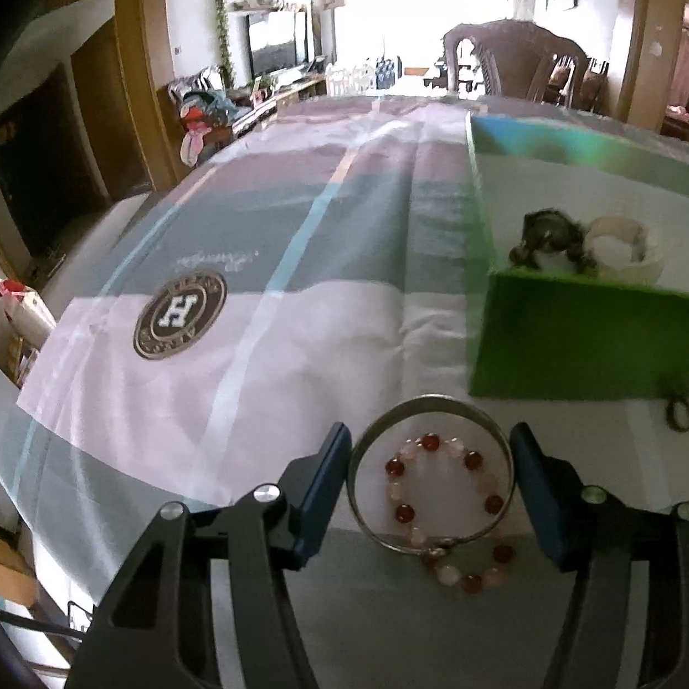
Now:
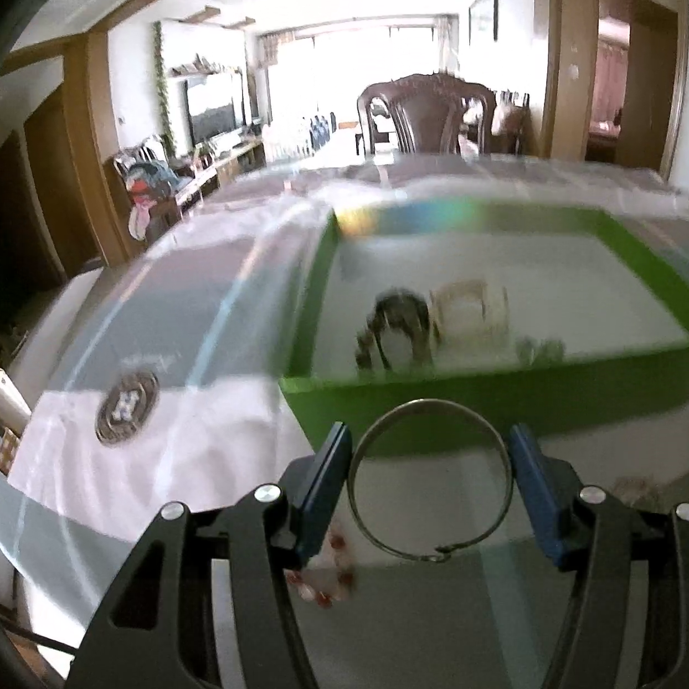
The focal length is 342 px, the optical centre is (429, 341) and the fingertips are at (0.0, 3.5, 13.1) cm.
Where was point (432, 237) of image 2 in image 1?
[568, 169]
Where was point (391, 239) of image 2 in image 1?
[527, 161]
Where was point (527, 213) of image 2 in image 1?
[659, 165]
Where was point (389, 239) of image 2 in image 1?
[525, 161]
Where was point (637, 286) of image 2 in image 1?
out of view
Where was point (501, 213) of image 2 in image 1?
[640, 161]
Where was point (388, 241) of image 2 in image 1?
[524, 163]
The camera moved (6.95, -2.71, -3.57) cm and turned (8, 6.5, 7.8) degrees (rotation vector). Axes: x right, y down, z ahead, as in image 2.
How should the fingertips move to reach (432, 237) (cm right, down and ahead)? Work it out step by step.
In image 1: (568, 169)
Lens distortion: too large to triangulate
Depth ≈ 31.4 cm
Right of the camera ≈ 0.3 cm
Down from the camera ≈ -9.8 cm
Offset = (right, down, depth) - fingertips = (0.3, -9.8, 31.4) - (0.0, 3.5, 13.1) = (0.3, -13.3, 18.3) cm
Between the fingers? no
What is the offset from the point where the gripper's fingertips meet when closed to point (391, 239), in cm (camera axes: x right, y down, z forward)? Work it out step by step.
In image 1: (527, 161)
Lens distortion: too large to triangulate
Depth ≈ 31.0 cm
Right of the camera ≈ -3.6 cm
Down from the camera ≈ -9.6 cm
Offset = (right, down, depth) - fingertips = (-3.6, -9.6, 31.0) - (0.0, 3.5, 13.1) = (-3.6, -13.1, 17.9) cm
Between the fingers? no
